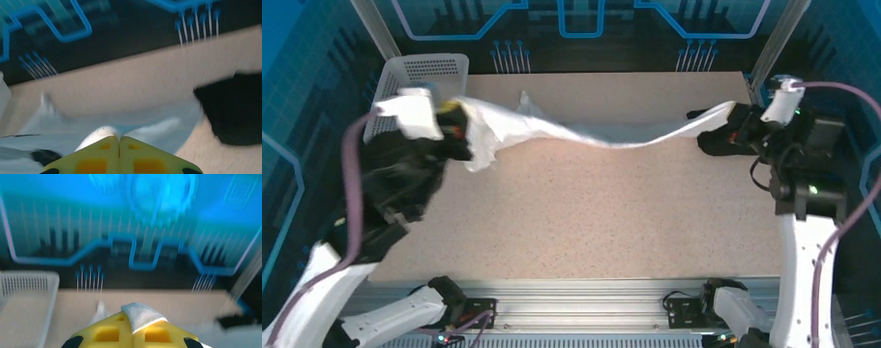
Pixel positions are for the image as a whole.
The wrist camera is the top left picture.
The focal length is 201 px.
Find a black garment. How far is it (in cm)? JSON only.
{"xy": [241, 111], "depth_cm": 40.2}
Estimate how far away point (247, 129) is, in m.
0.38
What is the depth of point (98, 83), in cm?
69.7
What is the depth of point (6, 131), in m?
0.72
